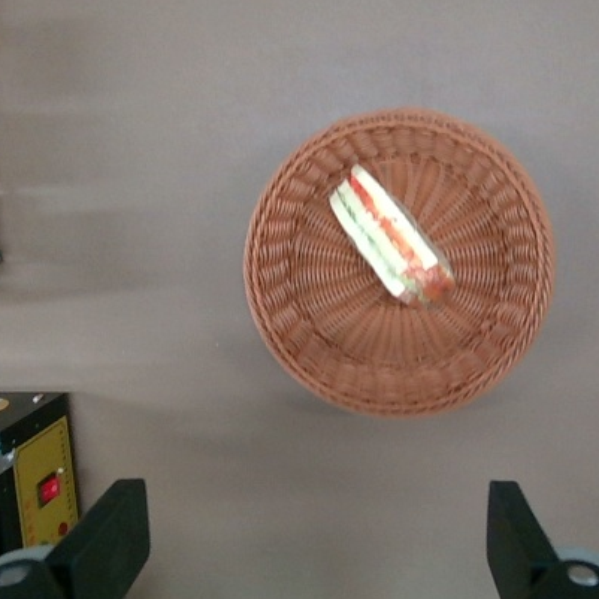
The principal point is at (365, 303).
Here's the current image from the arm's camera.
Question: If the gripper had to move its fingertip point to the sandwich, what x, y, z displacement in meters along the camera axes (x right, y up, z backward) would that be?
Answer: 0.035, 0.112, -0.333

